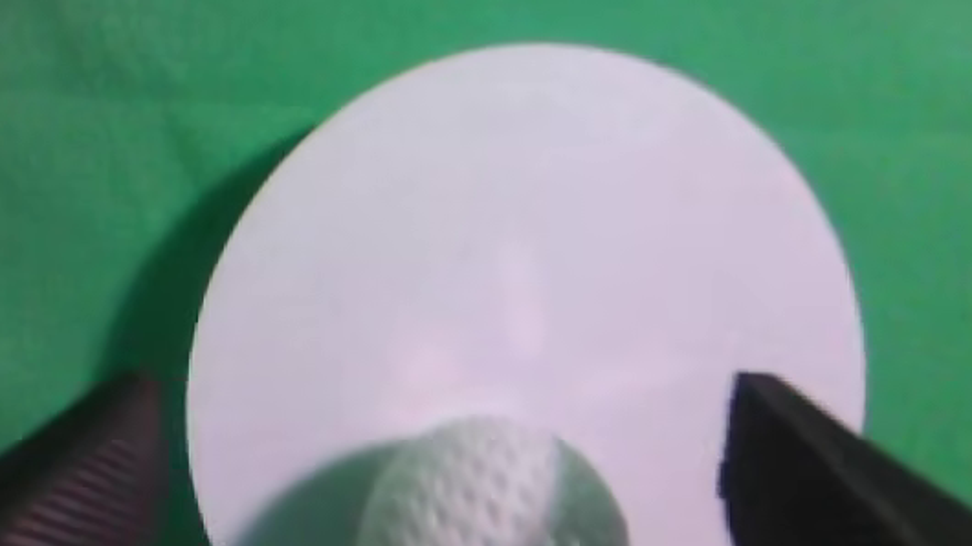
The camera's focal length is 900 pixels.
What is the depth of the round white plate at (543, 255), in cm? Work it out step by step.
Actual size ~ 12.4 cm
Edge pixels: (191, 359), (862, 359)
Apparent size = 862 - 191 = 671 px
Depth = focal length * actual size / apparent size = 900 * 12.4 / 671 = 16.6 cm
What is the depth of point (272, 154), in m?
0.176
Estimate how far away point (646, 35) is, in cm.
17.5
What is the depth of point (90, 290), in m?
0.175
